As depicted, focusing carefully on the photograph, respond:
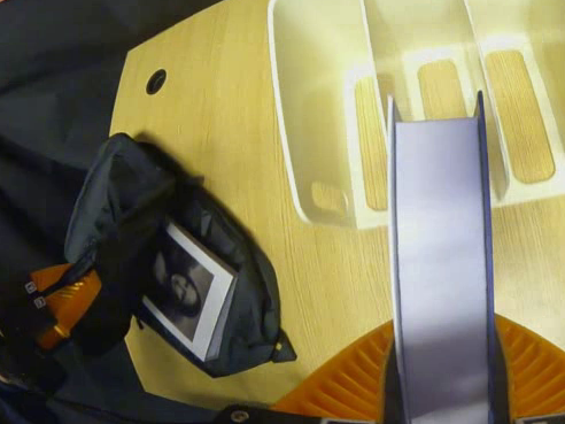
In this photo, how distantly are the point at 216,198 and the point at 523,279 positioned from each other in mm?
406

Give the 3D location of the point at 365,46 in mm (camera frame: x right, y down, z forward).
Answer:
(80, -205, 362)

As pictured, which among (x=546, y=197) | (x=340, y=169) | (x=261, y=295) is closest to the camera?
(x=546, y=197)

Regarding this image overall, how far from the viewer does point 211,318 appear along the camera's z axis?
449 mm

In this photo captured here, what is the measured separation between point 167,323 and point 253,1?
57.9 centimetres

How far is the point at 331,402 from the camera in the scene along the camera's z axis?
91mm

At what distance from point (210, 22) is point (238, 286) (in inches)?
19.94

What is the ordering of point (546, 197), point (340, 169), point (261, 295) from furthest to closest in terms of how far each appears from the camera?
point (261, 295) > point (340, 169) > point (546, 197)

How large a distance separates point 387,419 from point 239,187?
44.3cm

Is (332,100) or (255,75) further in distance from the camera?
(255,75)

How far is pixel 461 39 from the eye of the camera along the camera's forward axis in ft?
1.08

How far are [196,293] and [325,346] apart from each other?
0.576 feet

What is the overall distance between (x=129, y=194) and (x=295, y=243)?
28.2 cm

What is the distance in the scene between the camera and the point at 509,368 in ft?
0.28

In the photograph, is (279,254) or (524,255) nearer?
(524,255)

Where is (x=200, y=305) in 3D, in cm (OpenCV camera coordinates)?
(-11.5, 13.3, 46.0)

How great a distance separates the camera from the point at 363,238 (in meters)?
0.41

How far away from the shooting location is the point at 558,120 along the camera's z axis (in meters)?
0.28

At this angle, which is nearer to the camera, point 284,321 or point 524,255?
point 524,255

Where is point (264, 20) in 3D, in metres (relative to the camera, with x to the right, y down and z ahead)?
(-0.055, -0.334, 0.521)

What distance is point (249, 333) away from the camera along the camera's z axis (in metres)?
0.45

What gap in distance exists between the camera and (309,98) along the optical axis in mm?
347

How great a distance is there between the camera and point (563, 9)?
0.584ft
